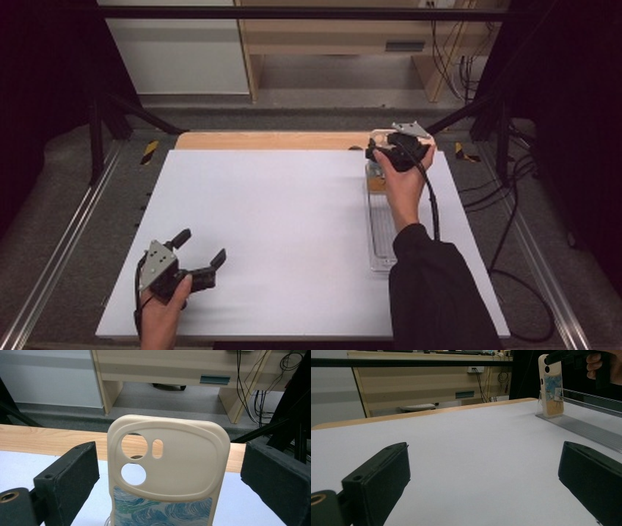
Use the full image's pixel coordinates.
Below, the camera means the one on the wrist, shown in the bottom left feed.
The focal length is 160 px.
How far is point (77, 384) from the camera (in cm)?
130.7
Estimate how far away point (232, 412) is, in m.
1.447
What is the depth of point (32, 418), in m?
1.452
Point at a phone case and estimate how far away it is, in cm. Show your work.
Location: (166, 467)
Endpoints: (108, 470), (224, 470)
Span in the image = 224 - 108 = 116 px
True span ~ 8.0 cm
Distance = focal length * true span / span in the image = 160 * 8.0 / 116 = 11.0 cm
